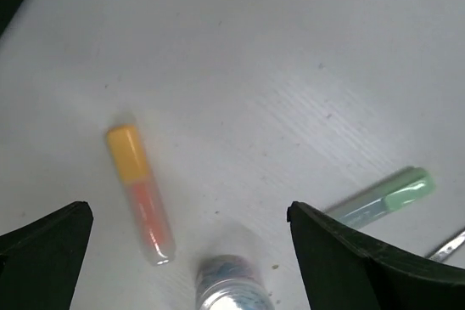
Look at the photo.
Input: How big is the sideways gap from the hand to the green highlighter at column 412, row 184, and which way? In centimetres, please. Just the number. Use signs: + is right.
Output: +17.6
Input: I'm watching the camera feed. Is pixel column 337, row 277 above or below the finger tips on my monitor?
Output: below
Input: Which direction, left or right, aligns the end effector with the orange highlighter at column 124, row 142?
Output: left
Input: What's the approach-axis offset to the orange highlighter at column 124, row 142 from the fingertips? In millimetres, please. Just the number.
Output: 97
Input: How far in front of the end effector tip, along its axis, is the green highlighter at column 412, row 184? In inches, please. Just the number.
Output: 3.0
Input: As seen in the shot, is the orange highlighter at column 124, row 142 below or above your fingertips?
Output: above
